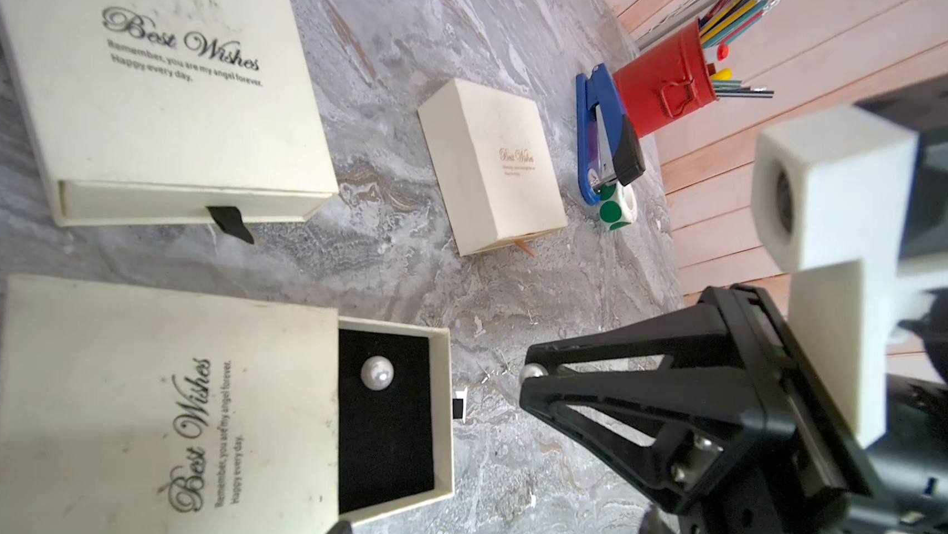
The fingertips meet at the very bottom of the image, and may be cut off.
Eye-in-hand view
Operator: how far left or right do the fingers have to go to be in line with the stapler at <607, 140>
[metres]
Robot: 0.117 m right
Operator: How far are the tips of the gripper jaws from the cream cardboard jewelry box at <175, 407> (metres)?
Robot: 0.093 m
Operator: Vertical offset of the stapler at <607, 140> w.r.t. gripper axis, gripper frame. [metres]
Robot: 0.069 m up
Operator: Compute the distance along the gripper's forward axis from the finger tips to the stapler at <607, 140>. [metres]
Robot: 0.363 m
